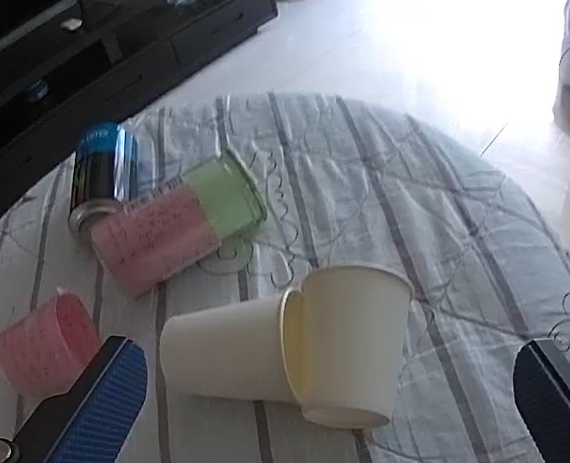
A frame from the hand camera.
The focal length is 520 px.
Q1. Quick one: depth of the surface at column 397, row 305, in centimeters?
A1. 30.3 cm.

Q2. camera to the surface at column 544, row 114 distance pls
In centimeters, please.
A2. 149.2 cm.

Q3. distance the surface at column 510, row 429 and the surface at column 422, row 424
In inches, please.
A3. 2.2 in.

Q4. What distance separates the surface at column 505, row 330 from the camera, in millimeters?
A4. 327 mm.

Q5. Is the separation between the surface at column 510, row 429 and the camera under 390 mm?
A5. Yes.

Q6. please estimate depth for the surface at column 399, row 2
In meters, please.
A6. 2.113 m.

